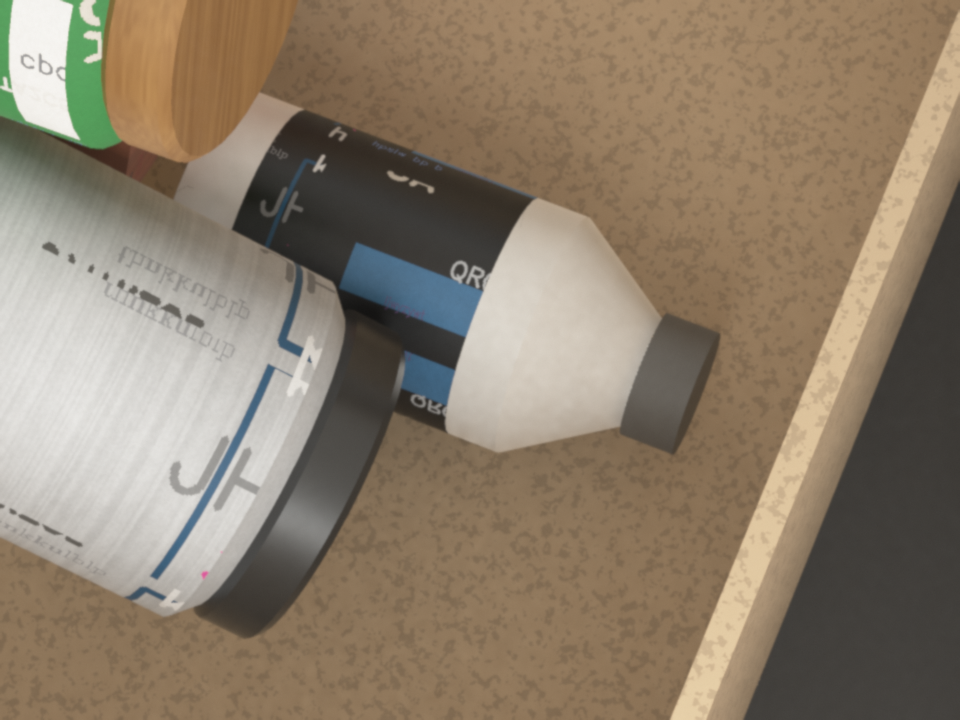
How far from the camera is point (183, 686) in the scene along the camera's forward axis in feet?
2.51

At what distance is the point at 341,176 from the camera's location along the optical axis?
745mm

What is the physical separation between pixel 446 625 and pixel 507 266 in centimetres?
9.1

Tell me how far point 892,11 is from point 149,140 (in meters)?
0.24

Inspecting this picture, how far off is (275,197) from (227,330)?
70 mm

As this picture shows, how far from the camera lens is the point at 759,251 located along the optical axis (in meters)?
0.80

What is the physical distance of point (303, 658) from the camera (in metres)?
0.77

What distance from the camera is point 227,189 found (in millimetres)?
743

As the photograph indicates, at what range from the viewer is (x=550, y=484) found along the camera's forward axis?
779mm

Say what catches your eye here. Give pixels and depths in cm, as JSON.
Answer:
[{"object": "jar", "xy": [173, 394], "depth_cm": 67.2}]

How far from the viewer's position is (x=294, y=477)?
68.2 cm

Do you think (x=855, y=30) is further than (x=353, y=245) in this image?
Yes

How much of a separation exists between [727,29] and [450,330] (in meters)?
0.13

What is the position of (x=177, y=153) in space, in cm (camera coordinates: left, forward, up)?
(5.9, 64.7, 4.1)

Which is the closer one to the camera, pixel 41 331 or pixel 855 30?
pixel 41 331

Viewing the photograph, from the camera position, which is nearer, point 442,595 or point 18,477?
point 18,477

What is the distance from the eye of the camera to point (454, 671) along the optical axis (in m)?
0.77

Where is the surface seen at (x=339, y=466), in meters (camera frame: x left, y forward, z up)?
(0.029, 0.684, -0.022)
